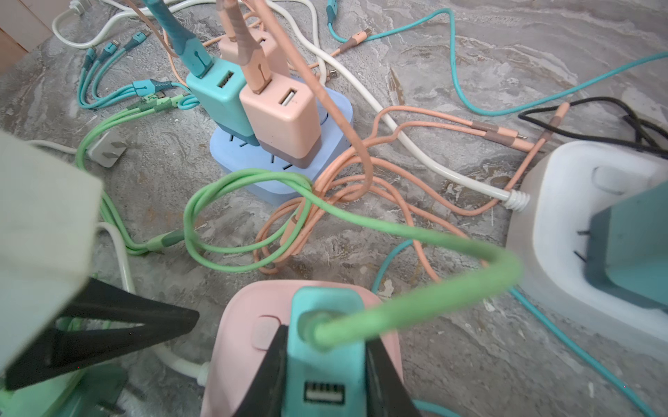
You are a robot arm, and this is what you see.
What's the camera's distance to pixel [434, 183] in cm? 17.8 centimetres
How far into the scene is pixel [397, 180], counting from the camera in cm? 18.3 centimetres
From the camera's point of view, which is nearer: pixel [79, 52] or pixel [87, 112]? Pixel [87, 112]
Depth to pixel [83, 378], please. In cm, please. 13.3 centimetres
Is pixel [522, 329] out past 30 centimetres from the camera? No
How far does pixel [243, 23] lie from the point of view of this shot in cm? 10.6 centimetres
